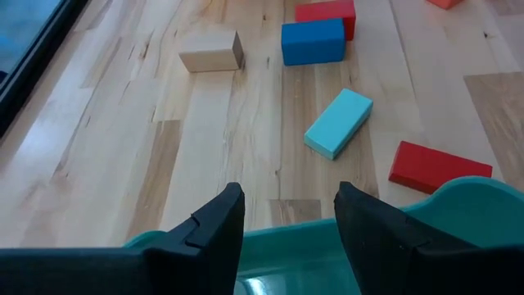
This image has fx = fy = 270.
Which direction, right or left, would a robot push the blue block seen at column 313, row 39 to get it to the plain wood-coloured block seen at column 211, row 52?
left
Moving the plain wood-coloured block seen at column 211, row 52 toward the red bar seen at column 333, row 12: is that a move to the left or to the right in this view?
right
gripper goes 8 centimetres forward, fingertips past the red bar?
nope
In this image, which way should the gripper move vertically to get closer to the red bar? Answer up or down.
up
